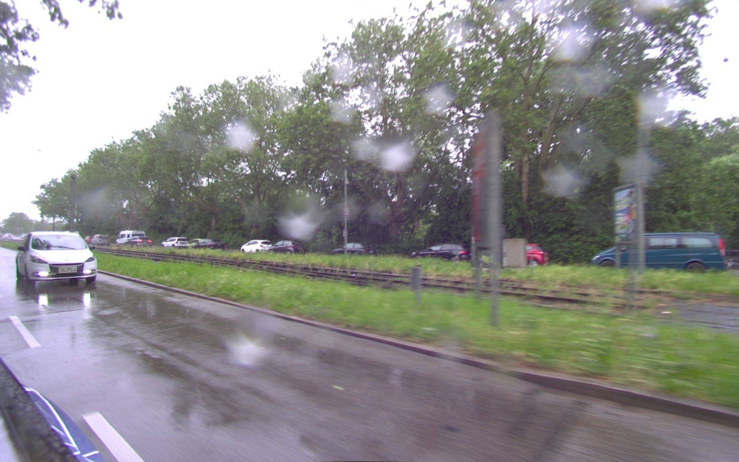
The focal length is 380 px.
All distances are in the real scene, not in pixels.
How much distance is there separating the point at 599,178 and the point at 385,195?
1622cm

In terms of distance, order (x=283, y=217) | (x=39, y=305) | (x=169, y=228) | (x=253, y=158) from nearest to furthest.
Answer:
(x=39, y=305) < (x=253, y=158) < (x=283, y=217) < (x=169, y=228)

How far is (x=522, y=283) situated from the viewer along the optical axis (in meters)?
13.7

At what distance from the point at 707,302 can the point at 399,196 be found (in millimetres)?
31558

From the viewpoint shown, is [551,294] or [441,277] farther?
[441,277]

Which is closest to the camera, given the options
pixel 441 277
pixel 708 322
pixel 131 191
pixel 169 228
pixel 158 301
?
pixel 708 322

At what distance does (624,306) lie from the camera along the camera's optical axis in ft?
34.9

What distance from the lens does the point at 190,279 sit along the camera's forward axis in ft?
39.6

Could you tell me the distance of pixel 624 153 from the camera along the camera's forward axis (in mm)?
23752

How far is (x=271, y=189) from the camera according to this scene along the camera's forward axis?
4260cm

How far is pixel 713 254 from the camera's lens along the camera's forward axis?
16.0 metres

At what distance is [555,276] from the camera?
13754mm

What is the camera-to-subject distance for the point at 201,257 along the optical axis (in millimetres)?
29387

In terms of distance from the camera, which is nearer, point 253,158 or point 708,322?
point 708,322

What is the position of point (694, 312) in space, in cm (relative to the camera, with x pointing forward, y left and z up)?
(980, -845, -204)

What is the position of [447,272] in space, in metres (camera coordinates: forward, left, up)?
(16.46, -3.59, -1.77)

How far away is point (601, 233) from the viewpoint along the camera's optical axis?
966 inches

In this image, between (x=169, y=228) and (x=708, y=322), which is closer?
(x=708, y=322)

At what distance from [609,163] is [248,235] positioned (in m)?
43.3

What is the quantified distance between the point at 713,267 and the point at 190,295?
1987 cm

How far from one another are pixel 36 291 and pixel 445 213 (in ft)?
81.2

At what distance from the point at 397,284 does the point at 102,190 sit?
6990cm

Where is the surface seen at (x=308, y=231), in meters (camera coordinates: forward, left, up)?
(40.27, 5.78, -0.21)
